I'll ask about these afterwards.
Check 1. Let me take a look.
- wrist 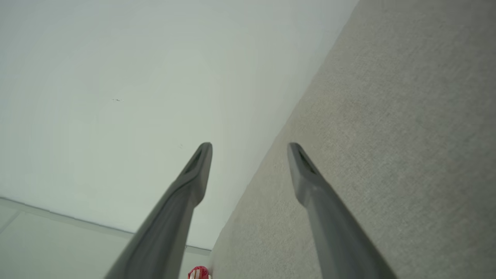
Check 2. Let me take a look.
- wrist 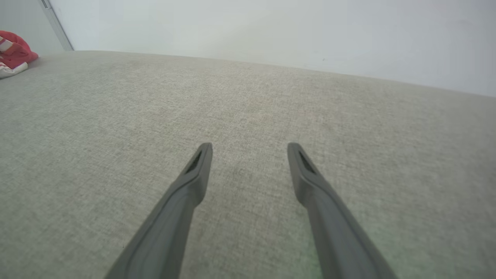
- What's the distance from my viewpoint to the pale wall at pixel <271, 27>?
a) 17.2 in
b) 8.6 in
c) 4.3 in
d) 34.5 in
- a
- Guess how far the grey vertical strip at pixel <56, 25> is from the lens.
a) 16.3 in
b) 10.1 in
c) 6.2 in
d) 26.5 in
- d
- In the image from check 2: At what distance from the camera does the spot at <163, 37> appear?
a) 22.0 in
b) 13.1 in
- a
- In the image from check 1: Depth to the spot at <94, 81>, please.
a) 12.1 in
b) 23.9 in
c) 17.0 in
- b
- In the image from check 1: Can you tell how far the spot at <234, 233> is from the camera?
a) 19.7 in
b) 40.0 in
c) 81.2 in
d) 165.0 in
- a
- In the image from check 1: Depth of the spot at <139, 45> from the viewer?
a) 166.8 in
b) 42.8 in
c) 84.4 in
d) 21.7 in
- d
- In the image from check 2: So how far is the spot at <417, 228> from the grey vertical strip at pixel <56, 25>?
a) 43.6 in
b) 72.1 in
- a
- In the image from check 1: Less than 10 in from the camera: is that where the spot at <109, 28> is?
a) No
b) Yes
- a
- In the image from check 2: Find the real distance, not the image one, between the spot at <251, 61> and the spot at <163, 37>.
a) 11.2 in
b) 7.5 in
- a
